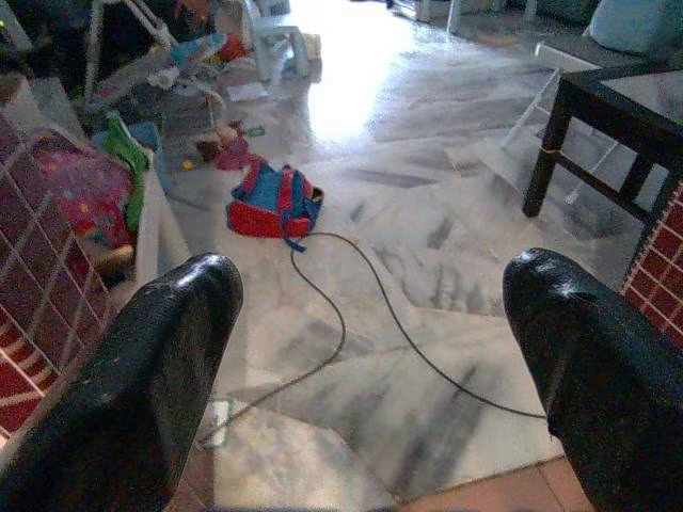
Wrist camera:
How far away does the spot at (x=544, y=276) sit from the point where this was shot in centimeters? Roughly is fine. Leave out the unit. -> 9
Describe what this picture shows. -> Two black gripper fingers reach over a shiny, marble-look floor where a red and blue bag and a loose dark cable lie, with household clutter on the left and a dark table on the right.
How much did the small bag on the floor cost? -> The photo can't show what the bag cost.
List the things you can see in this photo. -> There are two black gripper fingers, a red and blue bag, a dark cable, a dark table, a pink patterned item, something green, and assorted clutter on a marble-look floor.
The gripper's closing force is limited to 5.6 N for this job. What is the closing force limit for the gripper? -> The closing force limit is 5.6 N.
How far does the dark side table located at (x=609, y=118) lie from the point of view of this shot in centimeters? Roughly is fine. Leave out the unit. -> 95
